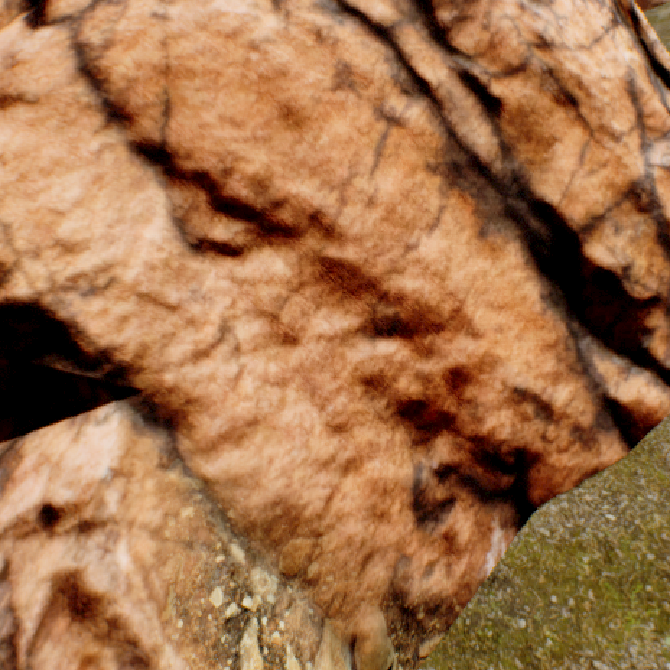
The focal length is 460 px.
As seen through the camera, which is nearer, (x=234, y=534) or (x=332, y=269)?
(x=234, y=534)

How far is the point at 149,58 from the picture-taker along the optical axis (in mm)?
4169

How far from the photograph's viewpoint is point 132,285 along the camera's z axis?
4023 millimetres

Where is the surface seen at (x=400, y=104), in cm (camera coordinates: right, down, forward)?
(69, -241, 458)

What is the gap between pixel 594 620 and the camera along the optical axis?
4361 millimetres

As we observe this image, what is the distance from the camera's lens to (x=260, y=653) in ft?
12.3

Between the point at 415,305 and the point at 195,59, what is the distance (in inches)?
123

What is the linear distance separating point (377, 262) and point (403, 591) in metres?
3.27

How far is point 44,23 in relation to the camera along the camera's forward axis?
13.8 ft

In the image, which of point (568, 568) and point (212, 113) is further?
point (568, 568)

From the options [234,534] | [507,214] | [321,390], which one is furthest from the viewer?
[507,214]

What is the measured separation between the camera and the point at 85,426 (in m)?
3.93

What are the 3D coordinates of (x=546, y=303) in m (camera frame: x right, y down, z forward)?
(2.39, -0.36, 4.98)

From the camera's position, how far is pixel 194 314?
416 centimetres

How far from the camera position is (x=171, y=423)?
4.03 metres

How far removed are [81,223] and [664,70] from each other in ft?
27.5

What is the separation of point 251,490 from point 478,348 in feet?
8.60

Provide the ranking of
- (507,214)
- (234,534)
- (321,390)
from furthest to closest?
(507,214) > (321,390) > (234,534)

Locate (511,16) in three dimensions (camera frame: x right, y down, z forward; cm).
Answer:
(204, -369, 486)

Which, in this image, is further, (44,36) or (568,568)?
(568,568)

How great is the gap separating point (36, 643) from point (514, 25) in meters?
6.82

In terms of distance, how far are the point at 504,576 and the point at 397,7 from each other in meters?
6.25

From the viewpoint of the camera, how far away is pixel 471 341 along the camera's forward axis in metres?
4.84
